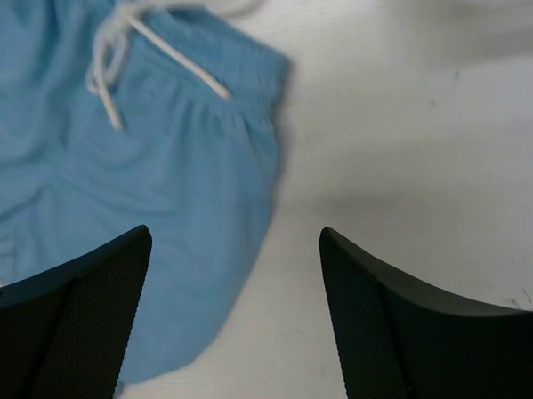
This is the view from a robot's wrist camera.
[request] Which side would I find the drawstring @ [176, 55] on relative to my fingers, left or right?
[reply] left
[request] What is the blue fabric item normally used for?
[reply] Wearing as clothing
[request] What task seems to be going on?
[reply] The gripper seems to be getting ready to handle or fold a piece of clothing.
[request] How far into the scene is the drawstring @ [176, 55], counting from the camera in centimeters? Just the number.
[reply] 27.5
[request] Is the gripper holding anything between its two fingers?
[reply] No, nothing
